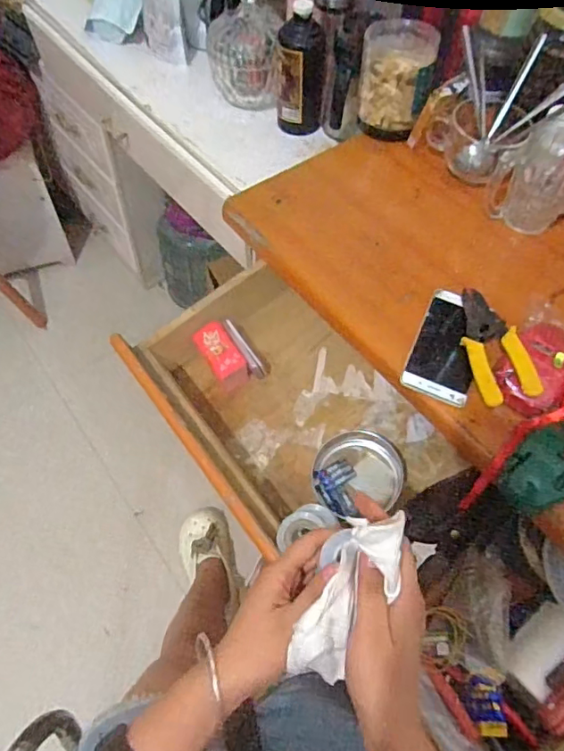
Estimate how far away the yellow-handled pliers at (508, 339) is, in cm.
57.9
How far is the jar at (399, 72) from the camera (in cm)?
74.7
